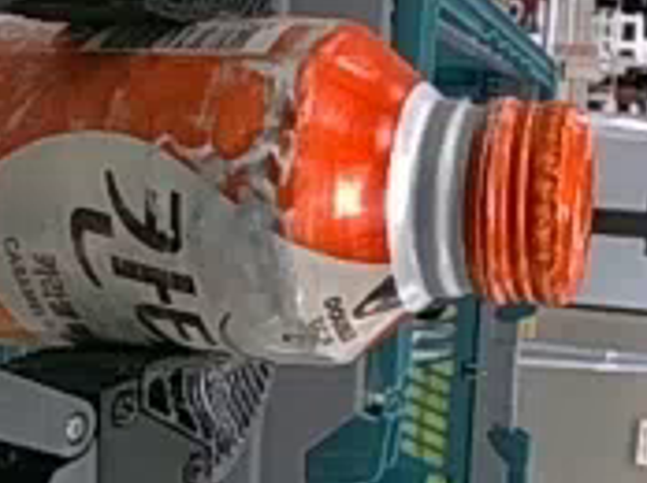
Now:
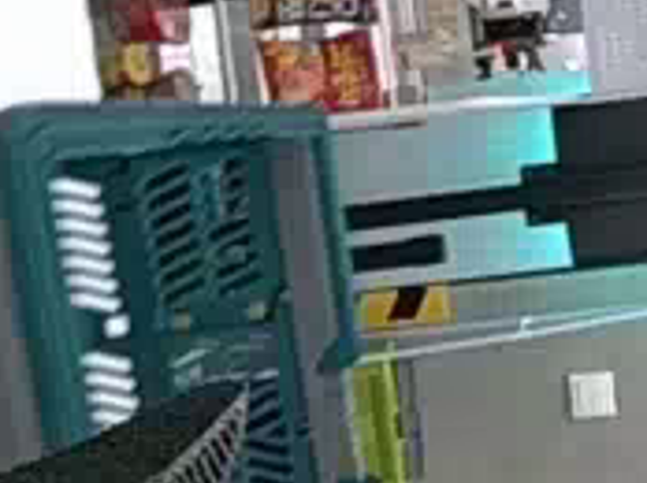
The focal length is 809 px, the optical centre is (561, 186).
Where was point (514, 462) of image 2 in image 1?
out of view
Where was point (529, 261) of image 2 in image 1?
[633, 293]
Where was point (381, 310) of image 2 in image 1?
hidden
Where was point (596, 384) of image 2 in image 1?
out of view
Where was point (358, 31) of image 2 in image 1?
hidden
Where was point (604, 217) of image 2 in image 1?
out of view
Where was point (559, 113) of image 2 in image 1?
out of view
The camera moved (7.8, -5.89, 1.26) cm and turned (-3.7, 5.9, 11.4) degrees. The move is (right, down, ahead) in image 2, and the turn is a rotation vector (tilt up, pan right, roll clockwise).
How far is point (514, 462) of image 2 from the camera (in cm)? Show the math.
In image 1: out of view, so can't triangulate
Depth ≈ 229.2 cm
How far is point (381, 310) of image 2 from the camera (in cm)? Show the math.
In image 1: hidden, so can't triangulate
Depth ≈ 226.4 cm
